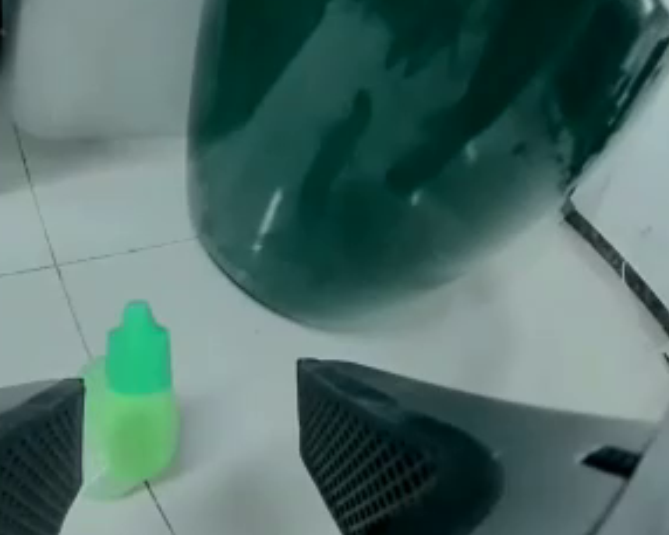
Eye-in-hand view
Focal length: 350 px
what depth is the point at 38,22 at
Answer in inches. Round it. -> 12 inches
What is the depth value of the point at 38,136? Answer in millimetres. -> 434 millimetres
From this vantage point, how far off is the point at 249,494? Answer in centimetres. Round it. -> 33 centimetres
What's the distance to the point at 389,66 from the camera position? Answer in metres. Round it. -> 0.25 metres
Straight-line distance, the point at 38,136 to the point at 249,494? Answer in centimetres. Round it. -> 63 centimetres
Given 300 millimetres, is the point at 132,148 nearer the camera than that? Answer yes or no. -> No
